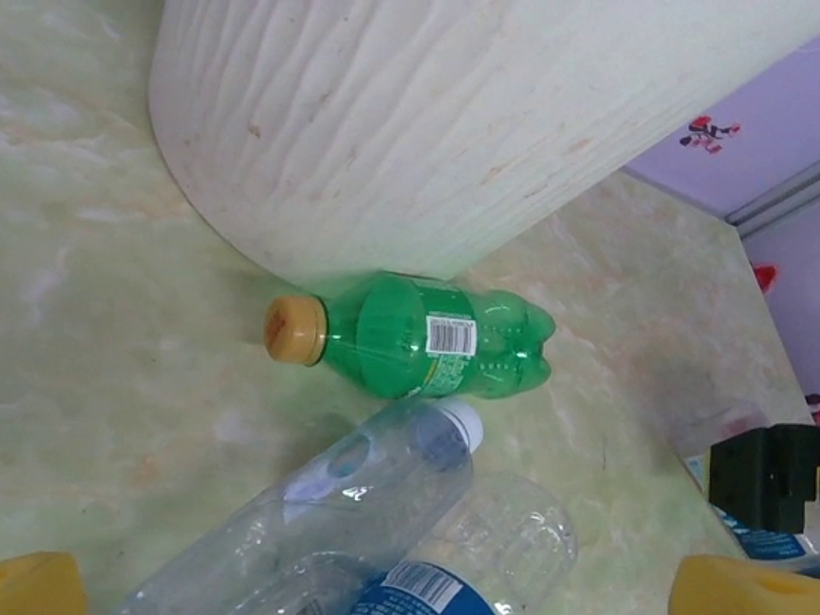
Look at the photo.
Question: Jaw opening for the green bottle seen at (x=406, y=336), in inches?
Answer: 2.2

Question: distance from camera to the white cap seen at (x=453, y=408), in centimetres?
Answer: 28.8

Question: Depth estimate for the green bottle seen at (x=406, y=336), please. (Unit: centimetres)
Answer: 27.0

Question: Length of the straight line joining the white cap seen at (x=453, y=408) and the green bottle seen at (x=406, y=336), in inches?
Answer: 1.8

